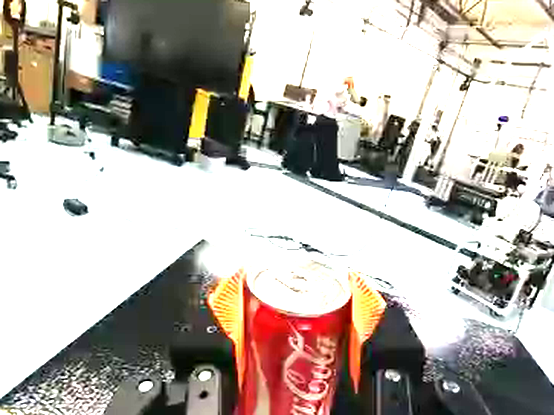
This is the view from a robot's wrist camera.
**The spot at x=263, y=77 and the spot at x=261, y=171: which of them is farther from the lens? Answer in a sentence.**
The more distant is the spot at x=263, y=77.

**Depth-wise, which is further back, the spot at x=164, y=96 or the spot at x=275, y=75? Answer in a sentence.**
The spot at x=275, y=75 is the farther one.

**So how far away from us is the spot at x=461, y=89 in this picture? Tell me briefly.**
21.7 feet from the camera.

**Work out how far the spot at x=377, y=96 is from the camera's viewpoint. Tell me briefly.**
Maybe 23.2 feet.

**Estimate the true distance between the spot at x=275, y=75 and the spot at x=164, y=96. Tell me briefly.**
approx 10.8 feet

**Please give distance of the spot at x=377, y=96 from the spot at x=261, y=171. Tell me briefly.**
Just about 10.6 feet.

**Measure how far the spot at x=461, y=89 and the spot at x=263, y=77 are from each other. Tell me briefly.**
About 12.0 feet.

